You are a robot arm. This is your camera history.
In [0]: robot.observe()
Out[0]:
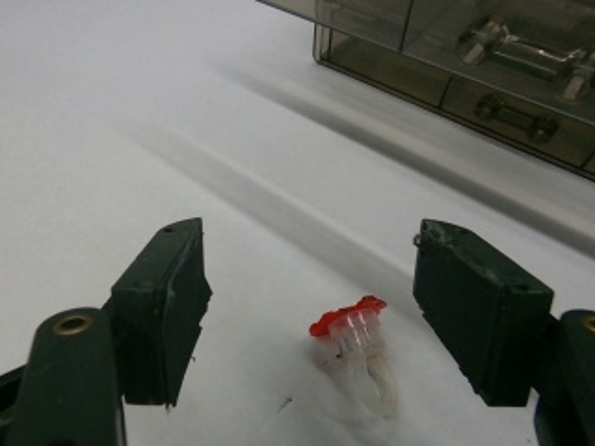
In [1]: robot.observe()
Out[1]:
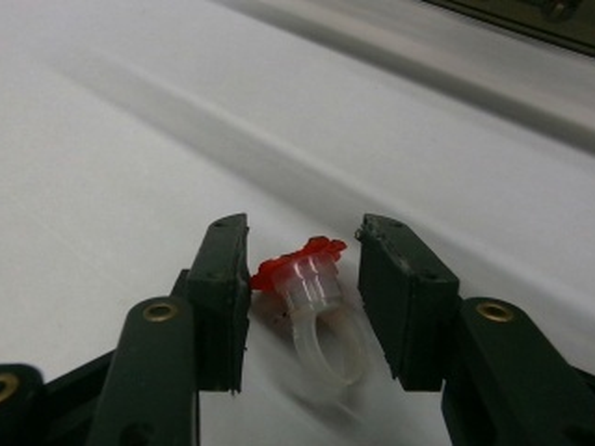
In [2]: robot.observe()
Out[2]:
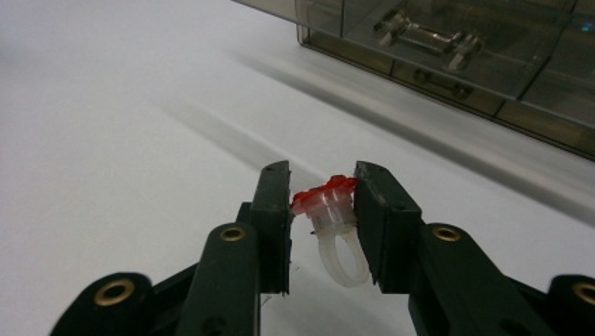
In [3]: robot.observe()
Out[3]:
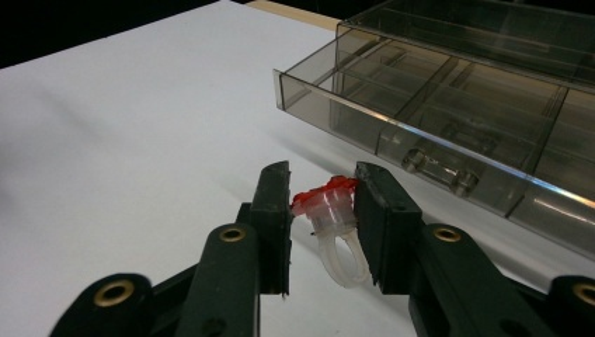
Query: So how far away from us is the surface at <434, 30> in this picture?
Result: About 27.3cm
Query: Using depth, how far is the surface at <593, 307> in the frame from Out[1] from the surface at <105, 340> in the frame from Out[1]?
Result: About 12.7cm
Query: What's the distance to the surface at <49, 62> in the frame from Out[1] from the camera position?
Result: About 16.2cm
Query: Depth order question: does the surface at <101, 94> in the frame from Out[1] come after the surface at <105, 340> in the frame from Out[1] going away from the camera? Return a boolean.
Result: True
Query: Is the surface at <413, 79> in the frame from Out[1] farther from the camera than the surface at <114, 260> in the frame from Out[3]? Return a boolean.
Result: False
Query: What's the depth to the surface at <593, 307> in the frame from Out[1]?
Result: About 10.8cm
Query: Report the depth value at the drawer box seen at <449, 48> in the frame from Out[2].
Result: About 10.0cm
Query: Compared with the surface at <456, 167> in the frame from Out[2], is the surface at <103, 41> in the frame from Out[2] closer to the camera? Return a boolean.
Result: False
